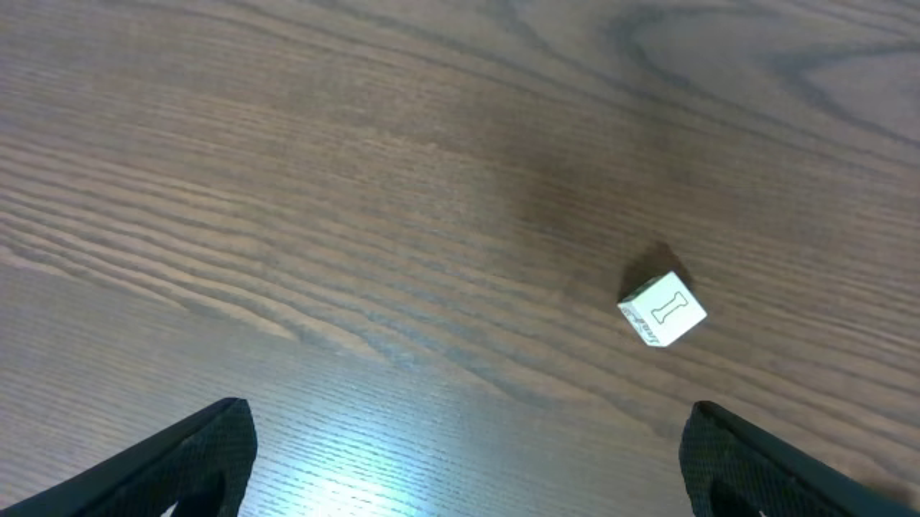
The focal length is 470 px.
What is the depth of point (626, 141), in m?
0.300
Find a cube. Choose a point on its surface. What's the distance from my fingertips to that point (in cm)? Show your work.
Where the fingertips would meet: pixel (459, 423), depth ≈ 9.5 cm
Cube: pixel (663, 309), depth ≈ 25.2 cm
Forward = object depth - fingertip depth = 25.2 - 9.5 = 15.7 cm
Right of the fingertips ≈ 10.9 cm
Down from the fingertips ≈ -0.6 cm
Total distance = sqrt(forward^2 + right^2 + down^2) = sqrt(15.7^2 + 10.9^2 + (-0.6)^2) = 19.1 cm
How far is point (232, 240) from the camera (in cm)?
30.0
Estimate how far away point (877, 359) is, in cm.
27.2
